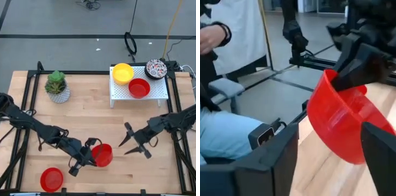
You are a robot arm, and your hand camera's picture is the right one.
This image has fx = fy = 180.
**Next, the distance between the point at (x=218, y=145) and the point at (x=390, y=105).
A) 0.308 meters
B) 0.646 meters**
B

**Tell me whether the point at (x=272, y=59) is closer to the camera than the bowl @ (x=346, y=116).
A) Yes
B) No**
B

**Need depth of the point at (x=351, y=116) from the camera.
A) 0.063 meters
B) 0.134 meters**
B

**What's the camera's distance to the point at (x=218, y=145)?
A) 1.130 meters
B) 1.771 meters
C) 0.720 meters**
C

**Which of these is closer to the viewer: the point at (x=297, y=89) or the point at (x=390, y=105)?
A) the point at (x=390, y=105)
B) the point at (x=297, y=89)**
A

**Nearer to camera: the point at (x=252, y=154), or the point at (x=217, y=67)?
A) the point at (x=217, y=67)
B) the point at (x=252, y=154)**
B

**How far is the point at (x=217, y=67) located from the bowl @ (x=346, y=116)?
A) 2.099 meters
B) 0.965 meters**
A

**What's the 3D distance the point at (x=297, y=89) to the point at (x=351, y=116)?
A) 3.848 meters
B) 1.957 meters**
B

